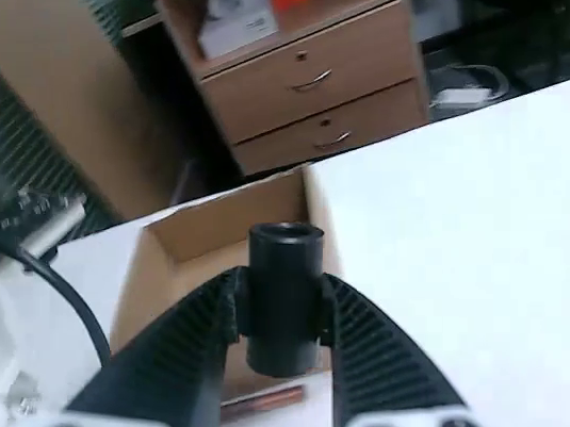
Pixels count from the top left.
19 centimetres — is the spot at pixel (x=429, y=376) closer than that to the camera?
Yes
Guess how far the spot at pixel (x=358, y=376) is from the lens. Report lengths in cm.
9.3 centimetres
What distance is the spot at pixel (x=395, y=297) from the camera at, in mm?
300 millimetres
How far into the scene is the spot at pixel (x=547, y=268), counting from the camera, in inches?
10.7 inches
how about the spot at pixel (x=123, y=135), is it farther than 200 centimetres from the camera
No
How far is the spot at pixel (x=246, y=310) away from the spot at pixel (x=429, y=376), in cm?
5.5 centimetres
